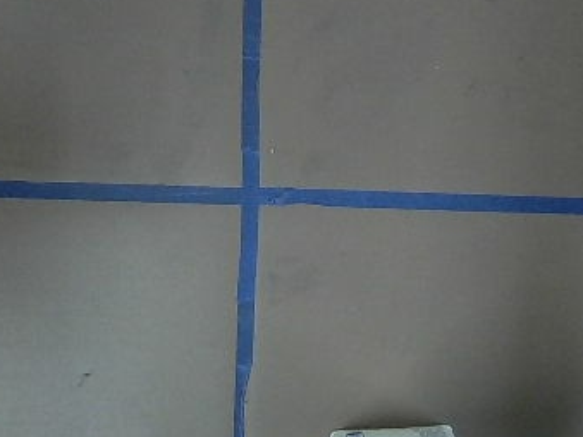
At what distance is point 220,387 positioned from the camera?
475 millimetres

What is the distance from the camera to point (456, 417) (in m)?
0.482

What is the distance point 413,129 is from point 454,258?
0.080 meters

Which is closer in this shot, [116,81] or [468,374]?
[116,81]

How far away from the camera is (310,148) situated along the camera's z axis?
1.492ft

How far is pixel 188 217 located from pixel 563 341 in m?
0.237

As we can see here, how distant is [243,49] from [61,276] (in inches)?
6.56

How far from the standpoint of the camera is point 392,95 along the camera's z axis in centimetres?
45.1

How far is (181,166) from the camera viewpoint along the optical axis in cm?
45.5

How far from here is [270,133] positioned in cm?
45.3

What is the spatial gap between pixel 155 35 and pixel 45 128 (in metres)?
0.080

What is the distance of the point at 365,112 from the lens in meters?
0.452

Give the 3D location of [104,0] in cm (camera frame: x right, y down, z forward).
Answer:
(-10.1, -11.8, 44.0)

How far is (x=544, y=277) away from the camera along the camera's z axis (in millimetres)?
469

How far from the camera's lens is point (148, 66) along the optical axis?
446 mm

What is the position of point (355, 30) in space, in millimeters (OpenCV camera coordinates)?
(35, -104, 445)

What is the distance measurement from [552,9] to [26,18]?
0.289m

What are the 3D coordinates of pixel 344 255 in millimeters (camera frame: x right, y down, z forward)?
(31, 22, 465)

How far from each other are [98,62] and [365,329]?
0.705 ft
